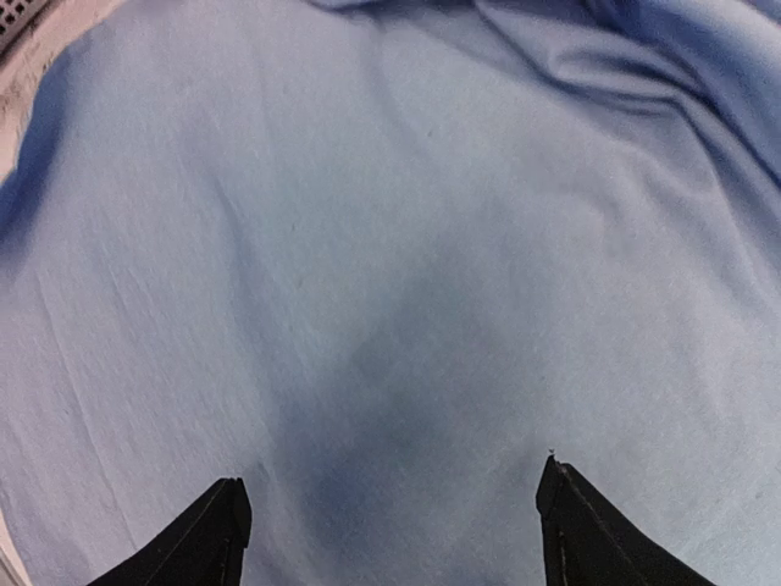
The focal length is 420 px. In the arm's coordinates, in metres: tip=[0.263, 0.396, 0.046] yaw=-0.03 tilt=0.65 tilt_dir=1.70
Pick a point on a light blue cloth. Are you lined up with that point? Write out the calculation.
Light blue cloth: pixel (354, 259)
Going straight down, the gripper lands at: (396, 473)
Gap right in the picture ~ -0.013 m
Gap up in the picture ~ 0.069 m
Picture right, in the arm's axes = (cos(yaw), sin(yaw)) = (cos(-0.03), sin(-0.03)) = (1.000, -0.030)
Picture up, in the arm's axes = (-sin(yaw), cos(yaw)) = (0.030, 1.000)
Move = gap right * picture right + gap up * picture up = -0.013 * (1.000, -0.030) + 0.069 * (0.030, 1.000) = (-0.011, 0.069) m
Target = tip + move = (0.263, 0.396) + (-0.011, 0.069) = (0.252, 0.465) m
Length of the move = sqrt((-0.011)**2 + 0.069**2) = 0.070 m
Lined up (within 0.02 m)? 0.070 >= 0.02, so no
